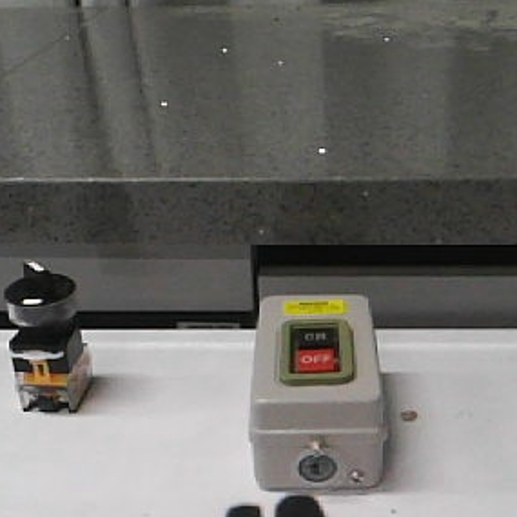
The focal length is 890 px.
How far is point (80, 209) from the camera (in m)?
0.496
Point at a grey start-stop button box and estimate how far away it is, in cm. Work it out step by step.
Pixel: (316, 387)
Edge pixels: (251, 392), (381, 392)
Span in pixels = 381 - 251 = 130 px
Real span ≈ 5.5 cm
Distance = focal length × real span / span in pixels = 890 × 5.5 / 130 = 37.7 cm
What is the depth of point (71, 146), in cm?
54.6
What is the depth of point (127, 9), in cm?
100.7
